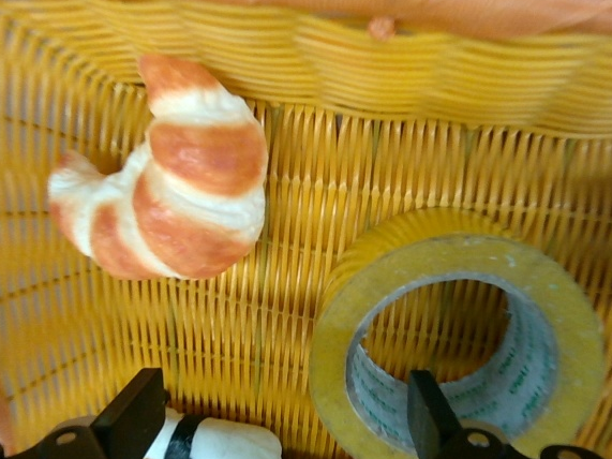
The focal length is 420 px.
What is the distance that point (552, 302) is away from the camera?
147 millimetres

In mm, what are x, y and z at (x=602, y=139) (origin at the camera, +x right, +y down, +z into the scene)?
(128, -39, 177)

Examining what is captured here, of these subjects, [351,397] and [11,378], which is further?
[11,378]

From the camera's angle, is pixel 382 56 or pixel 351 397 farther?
pixel 351 397

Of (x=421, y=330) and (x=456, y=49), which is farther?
(x=421, y=330)

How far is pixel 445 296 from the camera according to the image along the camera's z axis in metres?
0.203

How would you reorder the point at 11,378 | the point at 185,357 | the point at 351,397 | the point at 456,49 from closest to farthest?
1. the point at 456,49
2. the point at 351,397
3. the point at 11,378
4. the point at 185,357

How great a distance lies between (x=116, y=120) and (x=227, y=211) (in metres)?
0.084

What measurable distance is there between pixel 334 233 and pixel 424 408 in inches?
3.79

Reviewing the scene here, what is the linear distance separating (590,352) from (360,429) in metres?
0.093

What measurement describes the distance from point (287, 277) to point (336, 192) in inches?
1.96

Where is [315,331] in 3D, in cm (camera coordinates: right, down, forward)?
(0.4, 4.0, 16.2)

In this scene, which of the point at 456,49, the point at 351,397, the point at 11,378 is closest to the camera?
the point at 456,49

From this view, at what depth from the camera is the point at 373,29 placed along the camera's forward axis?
13.2 cm

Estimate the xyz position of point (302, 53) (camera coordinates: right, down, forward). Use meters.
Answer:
(-0.001, -0.063, 0.150)

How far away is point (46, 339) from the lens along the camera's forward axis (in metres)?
0.202

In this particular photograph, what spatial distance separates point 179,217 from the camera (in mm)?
156

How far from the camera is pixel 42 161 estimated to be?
18.5 centimetres

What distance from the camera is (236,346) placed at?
0.732 feet

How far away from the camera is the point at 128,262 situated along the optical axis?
17.2 cm

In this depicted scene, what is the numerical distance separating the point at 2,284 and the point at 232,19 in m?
0.149

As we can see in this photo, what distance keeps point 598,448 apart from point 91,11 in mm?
303

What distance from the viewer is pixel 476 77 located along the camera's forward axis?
148 millimetres
